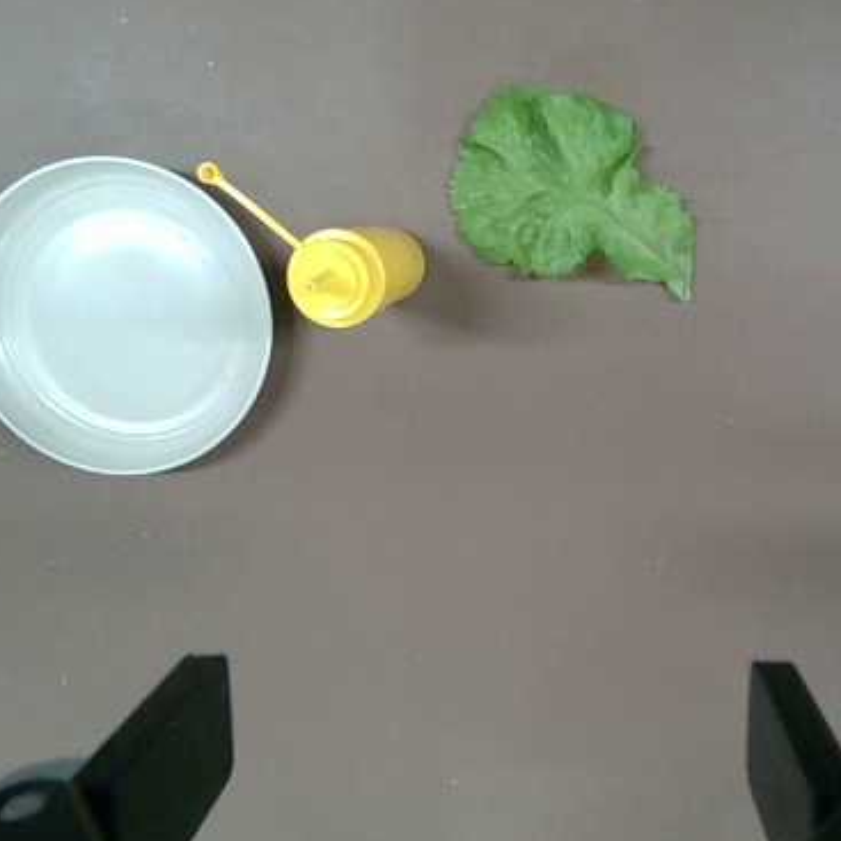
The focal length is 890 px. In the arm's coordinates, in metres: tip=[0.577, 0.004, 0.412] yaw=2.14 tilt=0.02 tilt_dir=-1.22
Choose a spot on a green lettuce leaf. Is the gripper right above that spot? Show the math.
Green lettuce leaf: pixel (546, 193)
Spot straight below the gripper: (544, 379)
Offset right in the image ≈ 0.004 m
Offset up in the image ≈ 0.117 m
Image right, in the arm's axes = (cos(yaw), sin(yaw)) = (cos(2.14), sin(2.14)) = (-0.539, 0.842)
Image up, in the arm's axes = (-sin(yaw), cos(yaw)) = (-0.842, -0.539)
Move = offset right × image right + offset up × image up = 0.004 × (-0.539, 0.842) + 0.117 × (-0.842, -0.539) = (-0.101, -0.060) m
New position = tip + move = (0.577, 0.004) + (-0.101, -0.060) = (0.476, -0.056) m
Length of the move = √((-0.101)² + (-0.060)²) = 0.117 m
Lined up (within 0.02 m)? 0.117 ≥ 0.02, so no
